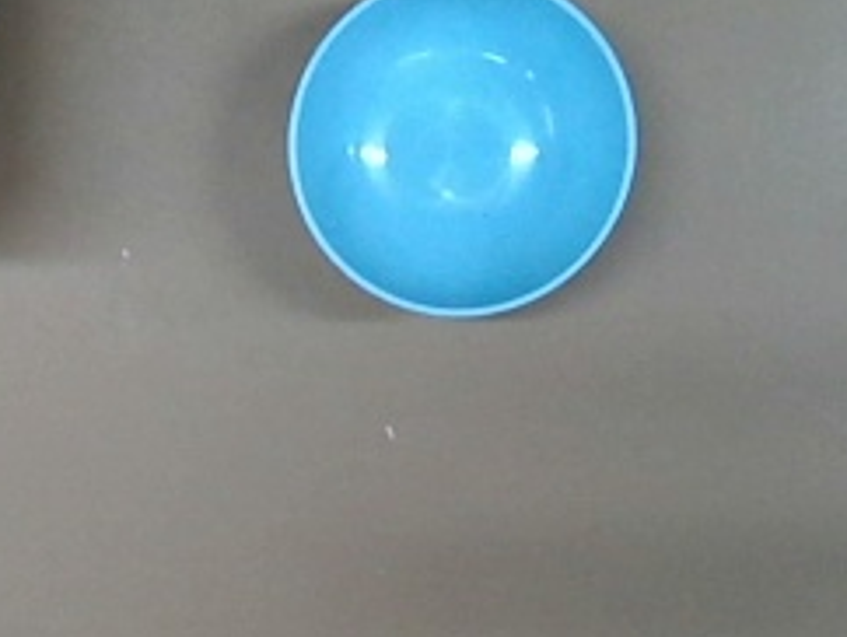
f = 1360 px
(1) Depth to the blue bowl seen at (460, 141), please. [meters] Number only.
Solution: 0.570
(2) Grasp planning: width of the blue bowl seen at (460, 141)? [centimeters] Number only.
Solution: 13.7
